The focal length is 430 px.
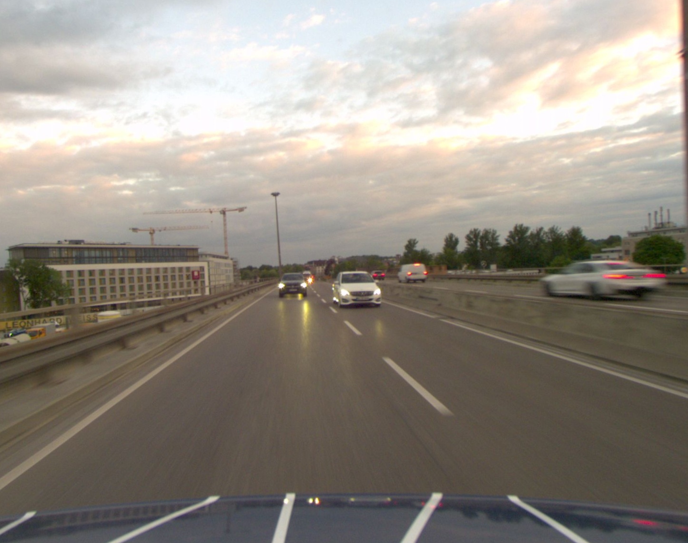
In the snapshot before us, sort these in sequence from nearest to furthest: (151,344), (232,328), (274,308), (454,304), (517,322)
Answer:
1. (151,344)
2. (517,322)
3. (232,328)
4. (454,304)
5. (274,308)

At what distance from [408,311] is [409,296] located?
4766 millimetres

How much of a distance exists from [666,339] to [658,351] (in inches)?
9.3

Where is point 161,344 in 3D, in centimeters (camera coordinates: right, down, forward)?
(-412, 163, 920)

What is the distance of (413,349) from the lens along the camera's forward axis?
9.18 m

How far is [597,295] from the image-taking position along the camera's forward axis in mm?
16780

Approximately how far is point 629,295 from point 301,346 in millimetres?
11573

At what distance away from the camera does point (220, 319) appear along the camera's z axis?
1525 centimetres

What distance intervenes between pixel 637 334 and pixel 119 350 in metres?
9.00

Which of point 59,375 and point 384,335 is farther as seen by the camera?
point 384,335

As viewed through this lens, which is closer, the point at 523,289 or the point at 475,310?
the point at 475,310

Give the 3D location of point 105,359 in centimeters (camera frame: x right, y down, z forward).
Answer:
(-424, 156, 715)

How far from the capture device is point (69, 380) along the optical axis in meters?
5.91

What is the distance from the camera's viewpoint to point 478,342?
983 centimetres

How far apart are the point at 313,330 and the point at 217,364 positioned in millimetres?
4445

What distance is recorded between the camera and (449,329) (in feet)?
39.4

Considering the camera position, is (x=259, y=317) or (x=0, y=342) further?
(x=0, y=342)

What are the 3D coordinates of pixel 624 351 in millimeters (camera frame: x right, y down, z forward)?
(4587, 1358, 7860)

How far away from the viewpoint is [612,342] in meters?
8.22

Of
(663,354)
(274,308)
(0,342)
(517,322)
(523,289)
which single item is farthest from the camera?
(0,342)

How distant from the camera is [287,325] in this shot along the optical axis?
538 inches

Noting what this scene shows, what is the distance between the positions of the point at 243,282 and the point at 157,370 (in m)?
21.7

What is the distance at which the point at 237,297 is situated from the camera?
79.6 ft
